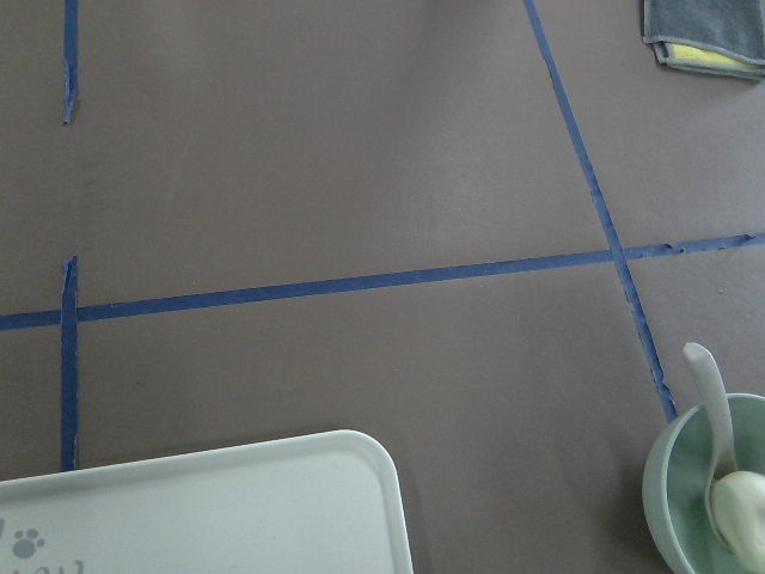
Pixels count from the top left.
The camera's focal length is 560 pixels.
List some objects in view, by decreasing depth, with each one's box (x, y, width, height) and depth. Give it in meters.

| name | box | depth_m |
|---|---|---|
| gray cloth | [644, 0, 121, 65] | 0.540 |
| yellow cloth | [666, 42, 94, 29] | 0.526 |
| light green bowl | [643, 393, 122, 181] | 0.368 |
| white spoon | [683, 343, 82, 231] | 0.356 |
| white tray | [0, 430, 412, 144] | 0.341 |

